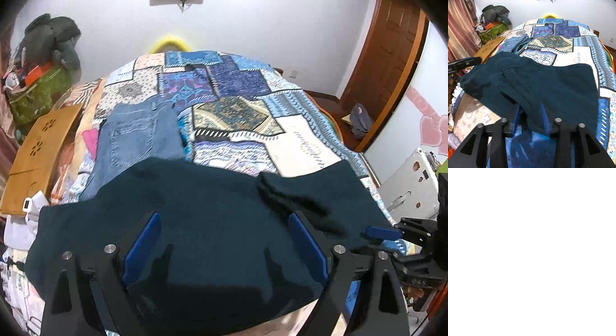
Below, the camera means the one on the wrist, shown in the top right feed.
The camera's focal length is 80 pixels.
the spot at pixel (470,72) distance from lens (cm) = 40.7
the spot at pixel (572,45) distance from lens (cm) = 35.7
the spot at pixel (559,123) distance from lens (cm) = 7.1
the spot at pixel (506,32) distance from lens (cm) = 95.3
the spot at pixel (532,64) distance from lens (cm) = 21.7
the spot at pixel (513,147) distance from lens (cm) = 10.5
